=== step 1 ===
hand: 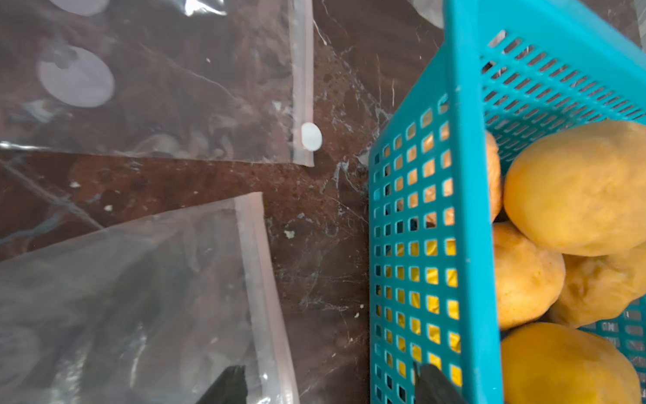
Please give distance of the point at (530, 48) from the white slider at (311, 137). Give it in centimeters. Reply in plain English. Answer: Between the point at (530, 48) and the white slider at (311, 137), the distance is 11.8 cm.
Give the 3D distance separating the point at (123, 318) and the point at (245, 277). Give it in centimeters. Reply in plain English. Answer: distance from the point at (123, 318) to the point at (245, 277) is roughly 5.5 cm
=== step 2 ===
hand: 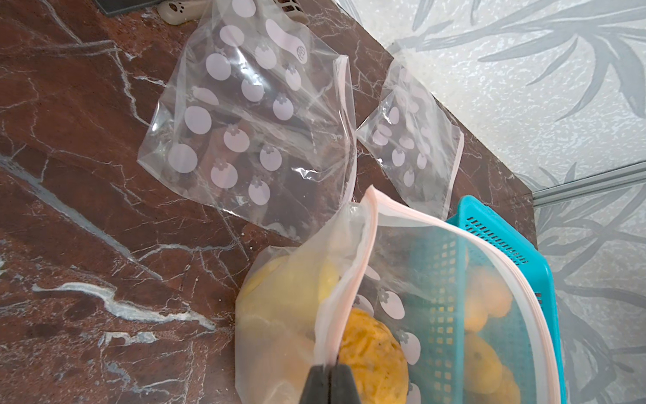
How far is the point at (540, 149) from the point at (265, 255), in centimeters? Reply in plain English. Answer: Measured point to point, the point at (540, 149) and the point at (265, 255) are 72.6 cm apart.
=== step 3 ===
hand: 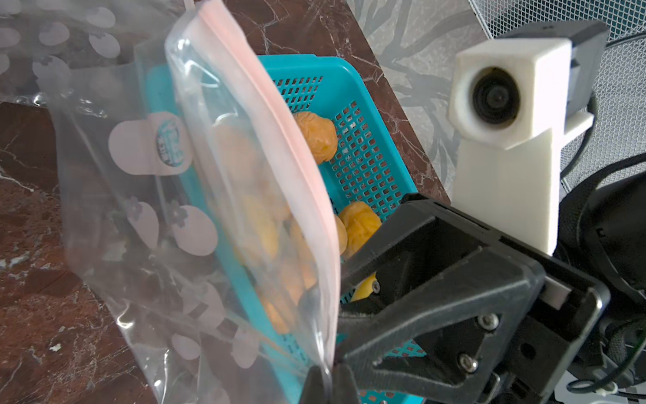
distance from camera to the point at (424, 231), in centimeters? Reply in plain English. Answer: The point at (424, 231) lies at roughly 14.0 cm from the camera.
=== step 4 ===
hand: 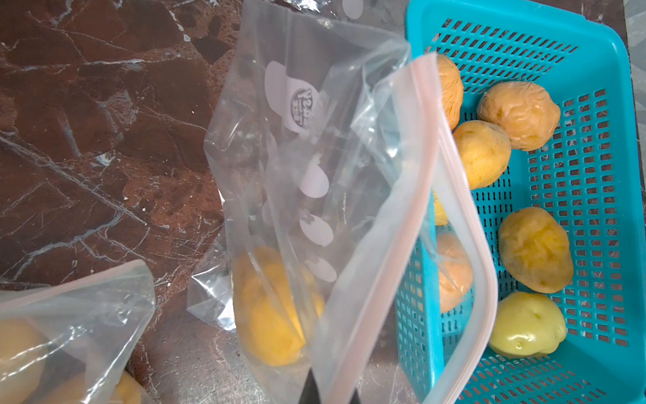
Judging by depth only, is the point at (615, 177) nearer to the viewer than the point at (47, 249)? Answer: no
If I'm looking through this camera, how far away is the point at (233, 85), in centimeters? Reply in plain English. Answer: The range from the camera to the point at (233, 85) is 27.5 cm.
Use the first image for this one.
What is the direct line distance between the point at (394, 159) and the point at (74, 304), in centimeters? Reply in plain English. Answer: The distance from the point at (394, 159) to the point at (74, 304) is 16.3 cm.
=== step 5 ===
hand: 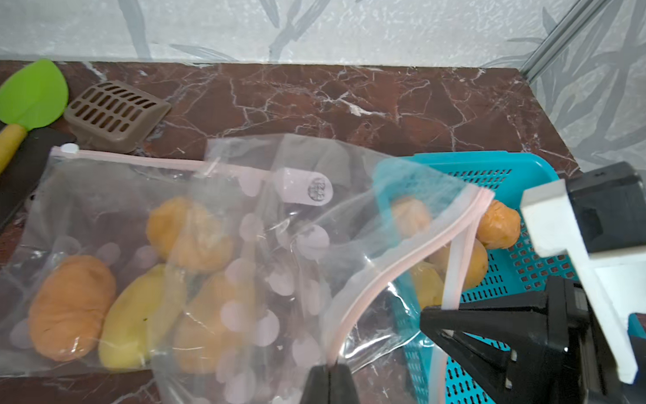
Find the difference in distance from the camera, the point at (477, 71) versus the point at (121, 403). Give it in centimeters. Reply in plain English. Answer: Behind the point at (121, 403), at a greater camera distance, sits the point at (477, 71), by 36.4 cm.
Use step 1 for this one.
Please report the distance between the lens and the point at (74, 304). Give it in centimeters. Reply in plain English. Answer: In camera coordinates, the point at (74, 304) has a depth of 12.5 cm.
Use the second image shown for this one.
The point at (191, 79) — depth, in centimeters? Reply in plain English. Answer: The point at (191, 79) is at a depth of 29.3 cm.
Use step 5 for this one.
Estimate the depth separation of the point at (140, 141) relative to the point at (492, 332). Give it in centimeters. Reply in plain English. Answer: Measured from the camera, the point at (140, 141) sits behind the point at (492, 332) by 21.7 cm.
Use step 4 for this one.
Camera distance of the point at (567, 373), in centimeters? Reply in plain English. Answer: The point at (567, 373) appears at a camera distance of 29.6 cm.
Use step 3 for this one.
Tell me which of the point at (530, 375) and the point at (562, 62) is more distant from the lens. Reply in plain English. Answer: Of the point at (530, 375) and the point at (562, 62), the one farther from the camera is the point at (530, 375).
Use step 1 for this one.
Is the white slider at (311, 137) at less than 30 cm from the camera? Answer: yes
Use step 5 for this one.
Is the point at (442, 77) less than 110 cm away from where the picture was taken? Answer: yes
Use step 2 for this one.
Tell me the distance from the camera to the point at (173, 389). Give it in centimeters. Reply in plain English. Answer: Measured from the camera, the point at (173, 389) is 22.8 cm away.
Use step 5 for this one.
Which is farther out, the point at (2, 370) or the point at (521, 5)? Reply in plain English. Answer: Comparing the point at (521, 5) and the point at (2, 370), the more distant object is the point at (521, 5).
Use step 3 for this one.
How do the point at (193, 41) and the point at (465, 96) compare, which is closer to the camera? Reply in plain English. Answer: The nearer to the camera, of the point at (193, 41) and the point at (465, 96), is the point at (193, 41).
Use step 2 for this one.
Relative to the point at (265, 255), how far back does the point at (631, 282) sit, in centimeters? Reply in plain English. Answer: The additional distance from the camera to the point at (631, 282), beyond the point at (265, 255), is 31.3 cm.
